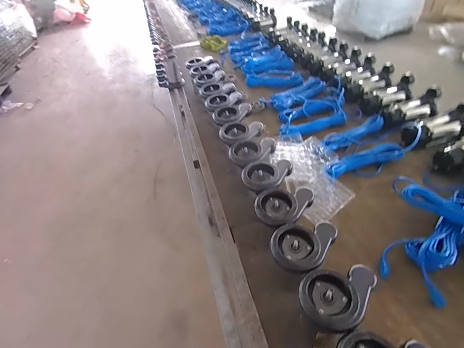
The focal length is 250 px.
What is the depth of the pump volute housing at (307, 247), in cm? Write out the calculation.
Opposite edges: (270, 240), (335, 240)
Actual span ≈ 15.8 cm
Span in the image = 335 - 270 = 65 px
Distance = focal length × actual span / span in the image = 250 × 15.8 / 65 = 60.8 cm
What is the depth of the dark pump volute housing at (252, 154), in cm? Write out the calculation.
Opposite edges: (230, 159), (274, 140)
Actual span ≈ 17.3 cm
Span in the image = √((274 - 230)² + (159 - 140)²) = 48 px
Distance = focal length × actual span / span in the image = 250 × 17.3 / 48 = 90.1 cm
